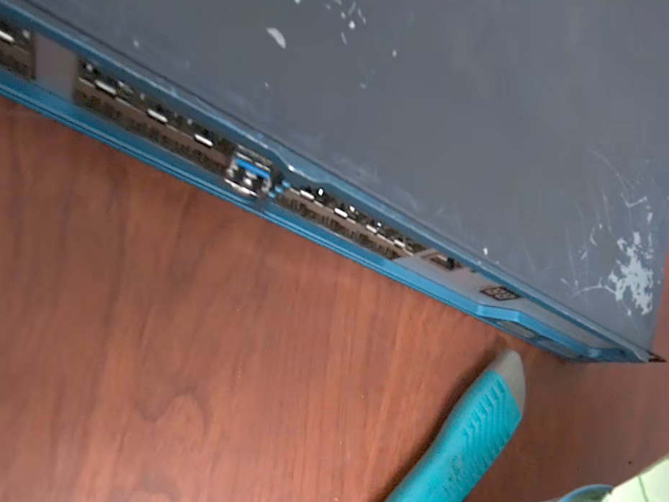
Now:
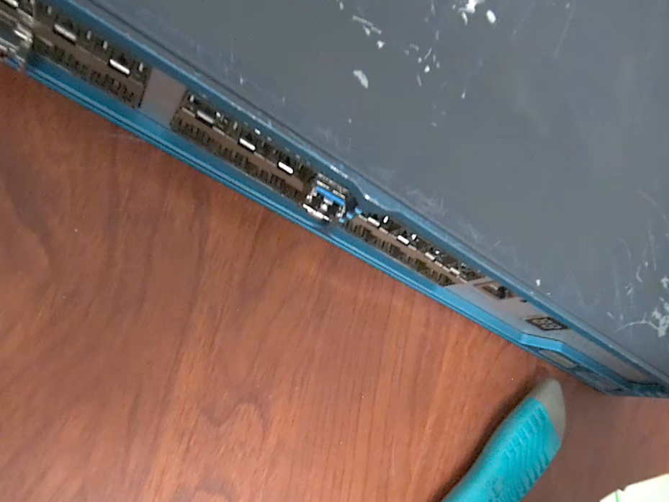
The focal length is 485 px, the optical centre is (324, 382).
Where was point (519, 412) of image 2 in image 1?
[478, 386]
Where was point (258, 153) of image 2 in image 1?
[171, 125]
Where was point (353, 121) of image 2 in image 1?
[270, 85]
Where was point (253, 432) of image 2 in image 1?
[193, 425]
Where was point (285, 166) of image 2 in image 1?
[203, 138]
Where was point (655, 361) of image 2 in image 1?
[613, 326]
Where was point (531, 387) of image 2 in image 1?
[489, 359]
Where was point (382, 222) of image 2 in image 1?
[317, 195]
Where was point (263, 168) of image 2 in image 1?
[180, 141]
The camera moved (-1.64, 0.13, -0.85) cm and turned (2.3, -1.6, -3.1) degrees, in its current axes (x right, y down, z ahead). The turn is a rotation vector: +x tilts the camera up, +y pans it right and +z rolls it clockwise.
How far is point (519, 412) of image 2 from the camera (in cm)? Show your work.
In image 1: (478, 386)
Lens distortion: small
With the camera's turn undone = (478, 386) rotated by (-2.3, 1.6, 3.1) degrees = (492, 414)
Parallax in x = 492 − 519 = -27 px
Pixels from centre = 492 − 324 = 168 px
Depth = (focal length × move right − pixels from centre × move ahead) ÷ parallax = (485 × (-1.64) − 168 × (-0.85)) ÷ (-27) = (-795.4 − (-142.8)) ÷ (-27) = -652.6 ÷ (-27) = 24.2 cm
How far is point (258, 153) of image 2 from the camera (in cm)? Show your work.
In image 1: (171, 125)
Lens distortion: small, but non-square pixels can throw off triangulation
Depth by eye ≈ 15.3 cm
